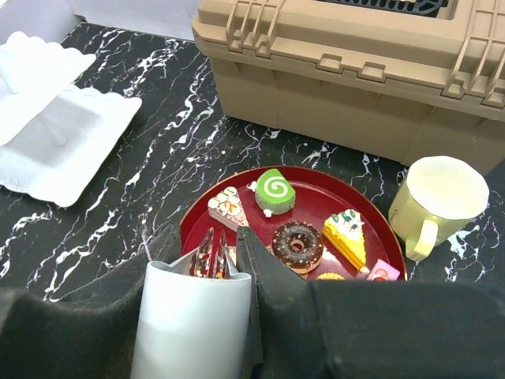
If someone pokes the right side of the cream-yellow mug from the camera's perspective, does it slide closer or farther with respect to the green roll? -> closer
Suppose the frame were flipped horizontally; would the green roll then be rightward of the cream-yellow mug? -> yes
